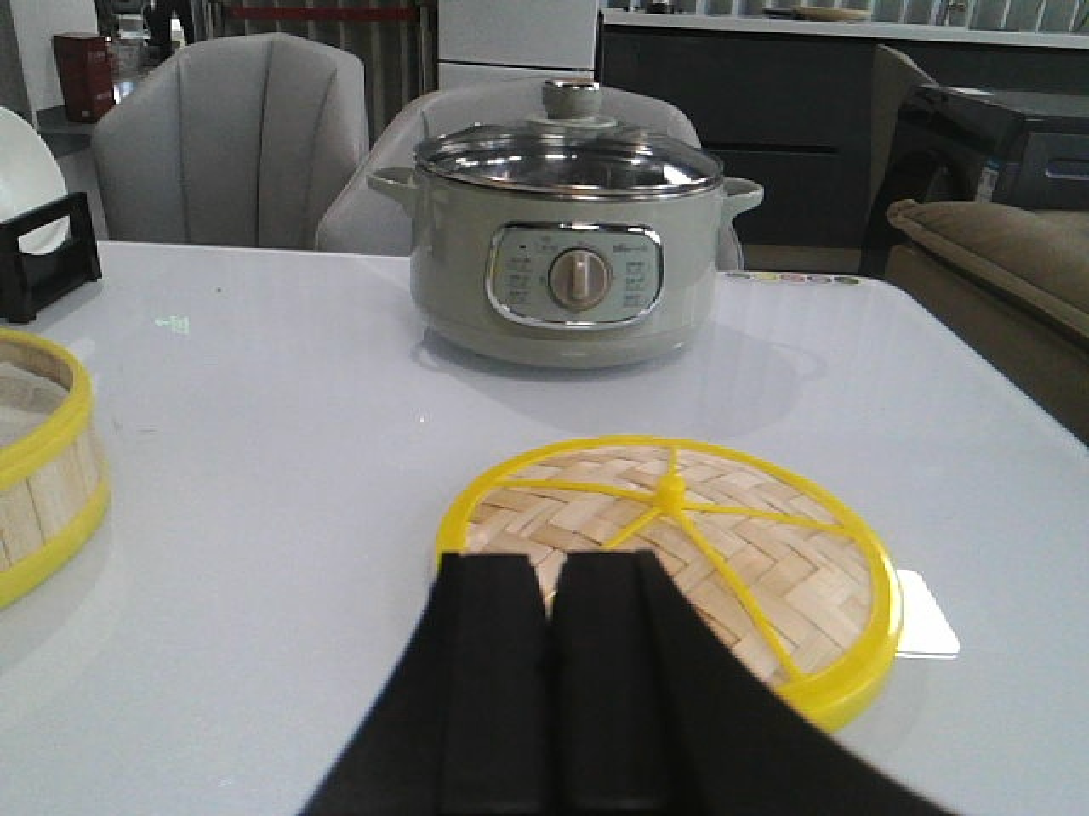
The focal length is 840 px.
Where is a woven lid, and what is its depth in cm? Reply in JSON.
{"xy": [788, 577], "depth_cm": 37.2}
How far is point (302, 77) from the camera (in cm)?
141.1
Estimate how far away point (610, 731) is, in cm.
8.3
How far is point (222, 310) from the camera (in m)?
0.711
